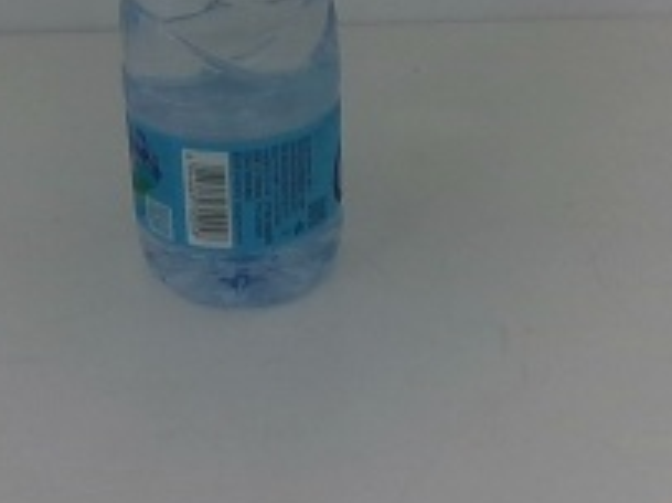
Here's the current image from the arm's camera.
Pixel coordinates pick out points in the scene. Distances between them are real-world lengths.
est. distance the point at (153, 193) to the point at (283, 24): 65 millimetres
camera range to the point at (167, 282): 462 millimetres
distance from camera to the point at (640, 491): 404 millimetres
the point at (153, 193) depth: 442 millimetres
